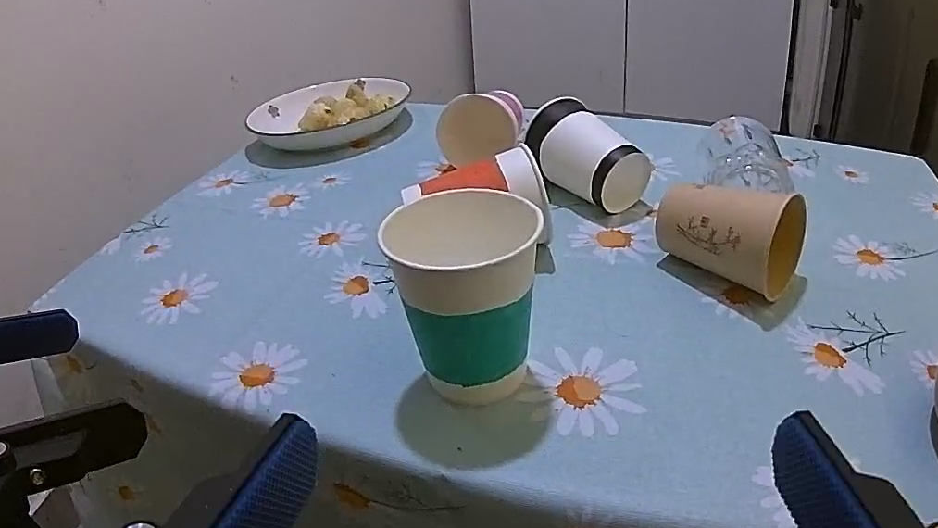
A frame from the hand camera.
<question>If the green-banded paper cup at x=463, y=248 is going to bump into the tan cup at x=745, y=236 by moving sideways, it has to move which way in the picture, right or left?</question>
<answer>right</answer>
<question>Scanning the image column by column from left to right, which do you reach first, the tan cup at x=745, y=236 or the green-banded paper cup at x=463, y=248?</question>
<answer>the green-banded paper cup</answer>
